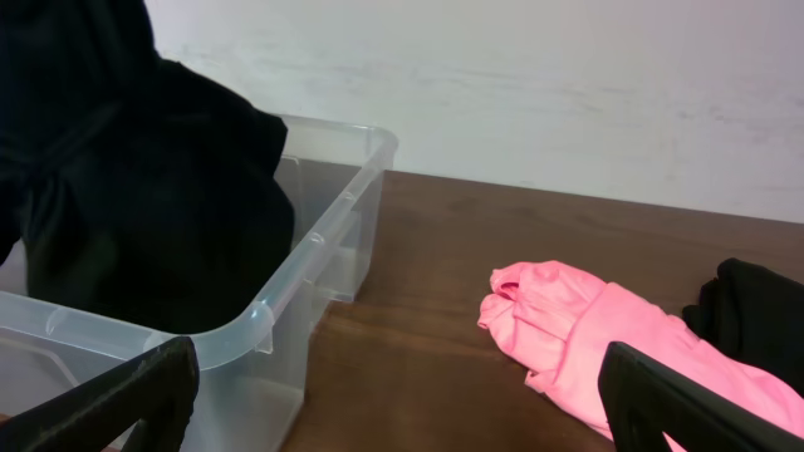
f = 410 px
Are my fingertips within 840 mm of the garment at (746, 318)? yes
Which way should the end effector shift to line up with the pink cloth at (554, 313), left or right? right
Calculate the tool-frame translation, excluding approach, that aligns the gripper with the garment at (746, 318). 267 mm to the right; 123 mm down
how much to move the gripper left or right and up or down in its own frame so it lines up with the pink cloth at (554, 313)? 114 mm to the right; 113 mm down
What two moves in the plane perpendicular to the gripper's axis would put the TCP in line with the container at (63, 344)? 123 mm to the left; 31 mm down
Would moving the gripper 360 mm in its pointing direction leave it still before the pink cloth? no
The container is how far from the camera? 148 mm
